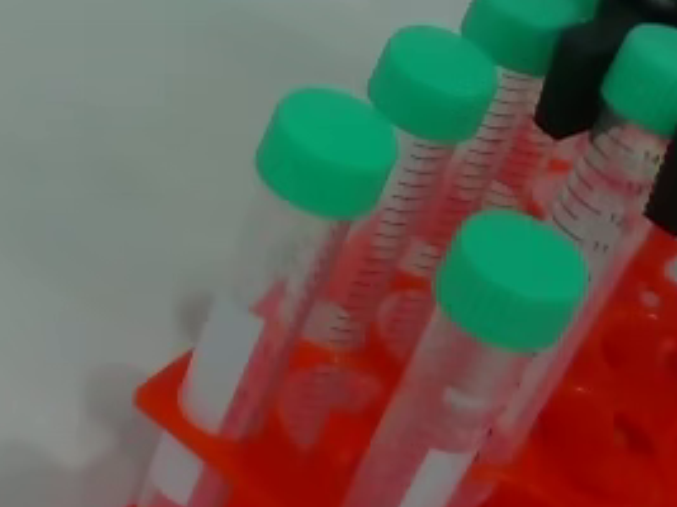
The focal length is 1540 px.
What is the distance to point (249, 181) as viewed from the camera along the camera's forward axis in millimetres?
418

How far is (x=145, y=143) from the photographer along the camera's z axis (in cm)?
41.5

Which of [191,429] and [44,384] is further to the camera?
[44,384]

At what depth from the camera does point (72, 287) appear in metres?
0.363

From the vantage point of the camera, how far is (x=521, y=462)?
304mm

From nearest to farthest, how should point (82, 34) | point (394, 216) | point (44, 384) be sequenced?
point (394, 216) → point (44, 384) → point (82, 34)

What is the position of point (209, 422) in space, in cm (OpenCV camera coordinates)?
(-2.2, 2.9, 26.9)

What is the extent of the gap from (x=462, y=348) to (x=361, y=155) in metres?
0.033

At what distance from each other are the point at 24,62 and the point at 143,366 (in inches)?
4.56

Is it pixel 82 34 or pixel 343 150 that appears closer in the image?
pixel 343 150

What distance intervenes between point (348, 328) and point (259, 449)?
39 millimetres

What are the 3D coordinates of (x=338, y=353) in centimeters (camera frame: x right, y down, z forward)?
(0.0, 1.9, 29.9)

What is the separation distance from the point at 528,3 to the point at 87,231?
0.443ft

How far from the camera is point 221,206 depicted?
40.6 cm

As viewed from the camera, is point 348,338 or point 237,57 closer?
point 348,338

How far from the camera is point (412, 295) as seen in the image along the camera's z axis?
31.1 centimetres

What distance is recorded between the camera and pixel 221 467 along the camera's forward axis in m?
0.266

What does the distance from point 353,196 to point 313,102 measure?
1.6 cm

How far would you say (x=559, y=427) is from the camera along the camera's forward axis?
33.2 centimetres

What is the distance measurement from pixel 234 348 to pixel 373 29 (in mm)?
261

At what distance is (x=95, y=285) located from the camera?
0.367 m

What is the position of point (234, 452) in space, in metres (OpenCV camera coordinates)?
(-0.018, 0.035, 0.269)

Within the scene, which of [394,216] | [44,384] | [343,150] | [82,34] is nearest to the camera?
[343,150]
